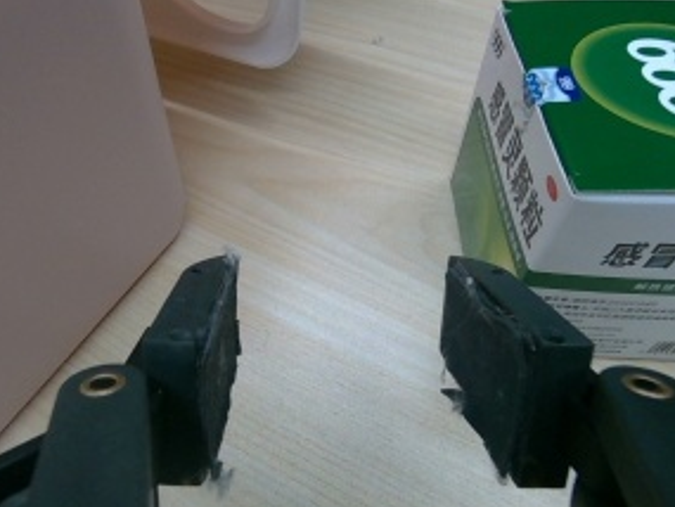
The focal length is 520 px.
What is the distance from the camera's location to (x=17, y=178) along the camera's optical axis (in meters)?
0.119

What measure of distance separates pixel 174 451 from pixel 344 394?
9.7 centimetres

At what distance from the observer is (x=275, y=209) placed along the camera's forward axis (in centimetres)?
21.1

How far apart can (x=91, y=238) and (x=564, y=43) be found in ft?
0.493

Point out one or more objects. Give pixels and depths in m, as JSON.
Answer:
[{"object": "carton", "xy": [647, 164], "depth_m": 0.122}]

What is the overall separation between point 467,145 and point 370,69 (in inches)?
3.94

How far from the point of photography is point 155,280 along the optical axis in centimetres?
18.7

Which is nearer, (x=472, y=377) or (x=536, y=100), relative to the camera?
(x=472, y=377)

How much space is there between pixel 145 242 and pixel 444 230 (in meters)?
0.115

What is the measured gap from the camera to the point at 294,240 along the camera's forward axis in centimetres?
20.2

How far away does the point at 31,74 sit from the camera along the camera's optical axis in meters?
0.112

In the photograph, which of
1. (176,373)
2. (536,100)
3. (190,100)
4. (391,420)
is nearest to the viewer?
(176,373)

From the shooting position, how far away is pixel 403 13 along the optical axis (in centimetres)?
31.3

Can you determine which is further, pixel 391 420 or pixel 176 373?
pixel 391 420

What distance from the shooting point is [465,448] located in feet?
0.512

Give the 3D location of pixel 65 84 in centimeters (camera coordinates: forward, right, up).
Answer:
(12.2, -6.7, 4.2)

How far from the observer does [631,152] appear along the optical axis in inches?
4.90

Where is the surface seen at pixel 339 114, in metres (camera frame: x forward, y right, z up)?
(0.251, 0.001, 0.067)
